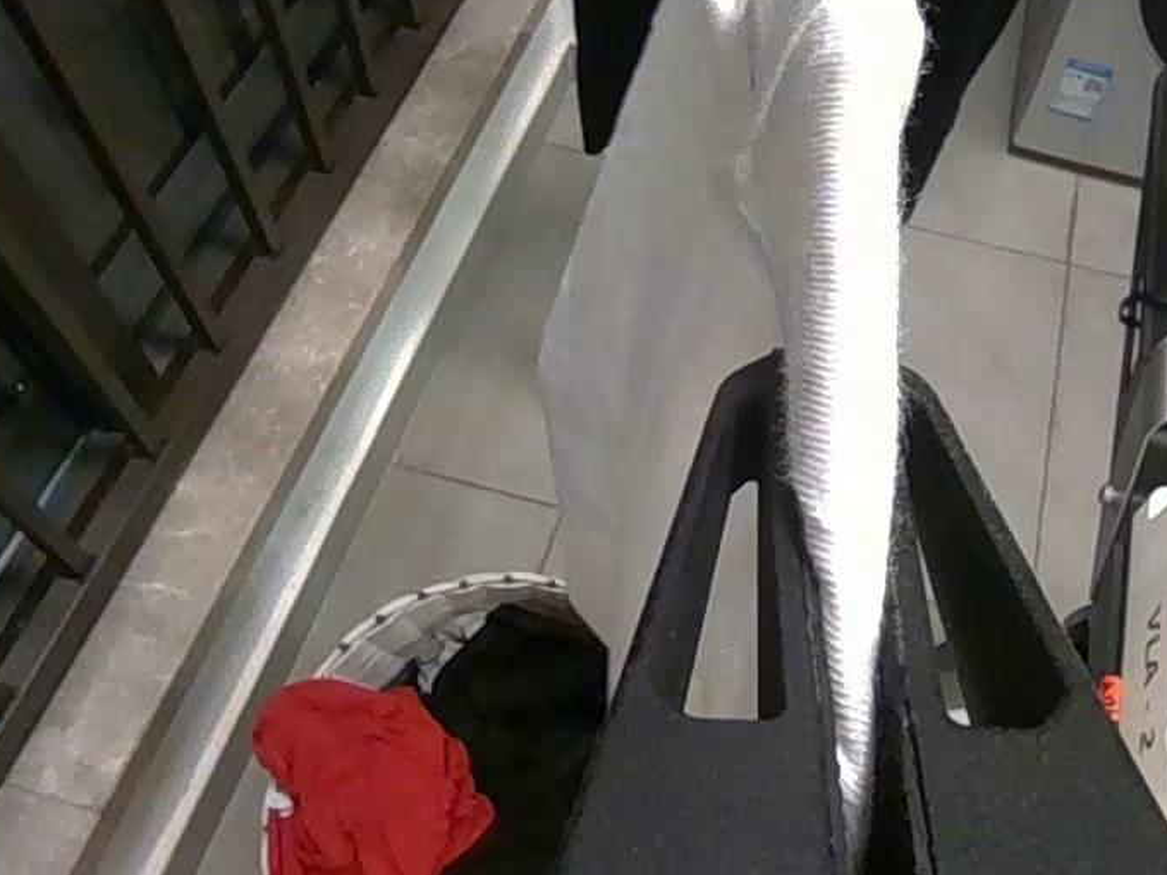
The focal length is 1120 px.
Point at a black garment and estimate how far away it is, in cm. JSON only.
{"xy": [518, 693], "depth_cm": 95.6}
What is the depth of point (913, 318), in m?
1.617
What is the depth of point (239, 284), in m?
1.160
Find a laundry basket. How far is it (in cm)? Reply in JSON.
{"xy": [403, 642], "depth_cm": 102.3}
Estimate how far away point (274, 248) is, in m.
1.186
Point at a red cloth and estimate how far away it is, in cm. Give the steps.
Location: (356, 753)
Edges: (266, 821), (485, 799)
Size in pixels = sqrt((485 - 266)^2 + (821 - 799)^2) = 220 px
Actual size ≈ 17.5 cm
Distance = focal length * actual size / size in pixels = 1120 * 17.5 / 220 = 89.1 cm
